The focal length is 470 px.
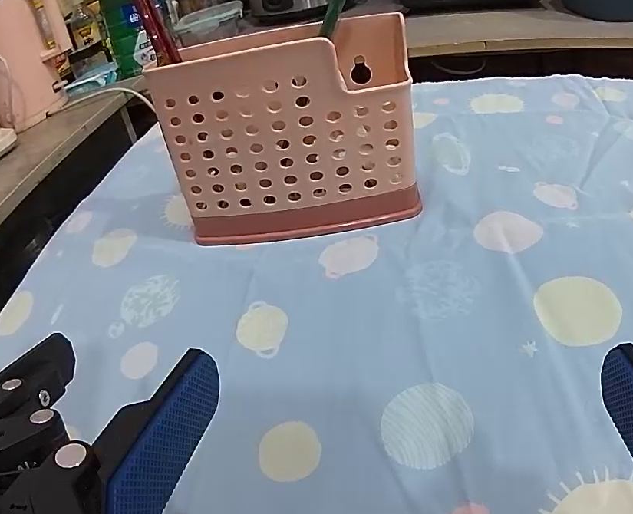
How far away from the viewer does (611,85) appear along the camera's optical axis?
484 millimetres

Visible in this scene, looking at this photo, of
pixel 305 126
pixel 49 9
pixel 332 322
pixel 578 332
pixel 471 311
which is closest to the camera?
pixel 578 332

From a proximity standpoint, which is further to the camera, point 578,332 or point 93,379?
point 93,379

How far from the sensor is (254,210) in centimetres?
35.7

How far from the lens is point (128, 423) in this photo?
0.268 ft

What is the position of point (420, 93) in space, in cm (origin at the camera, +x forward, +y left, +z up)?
(53.9, -12.1, 19.7)

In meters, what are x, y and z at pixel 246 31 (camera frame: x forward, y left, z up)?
(0.962, 0.171, 0.487)

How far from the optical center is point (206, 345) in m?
0.297

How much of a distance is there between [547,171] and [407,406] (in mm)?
248

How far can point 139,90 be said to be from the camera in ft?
2.413

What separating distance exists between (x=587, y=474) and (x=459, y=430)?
0.218ft

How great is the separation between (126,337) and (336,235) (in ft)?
0.565

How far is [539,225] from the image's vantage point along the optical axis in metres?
0.310

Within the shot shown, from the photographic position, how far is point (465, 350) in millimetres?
249

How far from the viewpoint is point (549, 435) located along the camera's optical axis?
0.198 metres

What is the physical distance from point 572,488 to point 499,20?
2.468 ft

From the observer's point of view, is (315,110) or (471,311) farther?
(315,110)

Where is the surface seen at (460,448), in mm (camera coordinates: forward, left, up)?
(208, -65, -93)

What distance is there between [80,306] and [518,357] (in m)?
0.324

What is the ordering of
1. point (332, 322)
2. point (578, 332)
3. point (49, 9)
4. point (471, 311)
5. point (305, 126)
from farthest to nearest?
point (49, 9), point (305, 126), point (332, 322), point (471, 311), point (578, 332)

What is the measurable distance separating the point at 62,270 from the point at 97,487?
388 millimetres

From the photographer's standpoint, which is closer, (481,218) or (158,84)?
(158,84)

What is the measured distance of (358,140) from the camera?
32.1 centimetres
